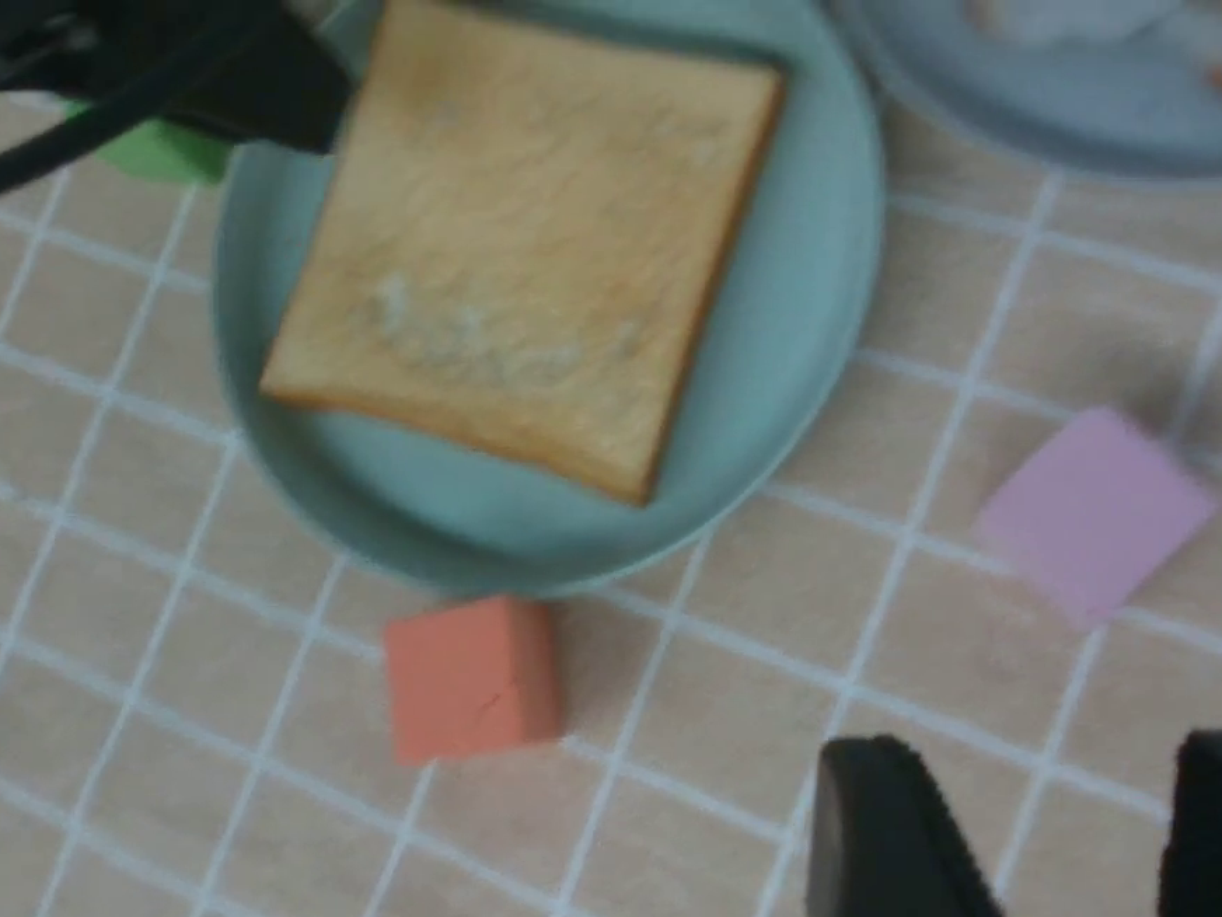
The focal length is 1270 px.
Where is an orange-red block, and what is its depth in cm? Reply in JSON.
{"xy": [468, 654], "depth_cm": 31.4}
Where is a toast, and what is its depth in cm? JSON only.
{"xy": [550, 149], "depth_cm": 34.2}
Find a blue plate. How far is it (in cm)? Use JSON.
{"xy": [463, 520], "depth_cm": 35.4}
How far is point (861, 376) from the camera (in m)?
0.33
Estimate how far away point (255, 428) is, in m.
0.36
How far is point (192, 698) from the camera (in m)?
0.37
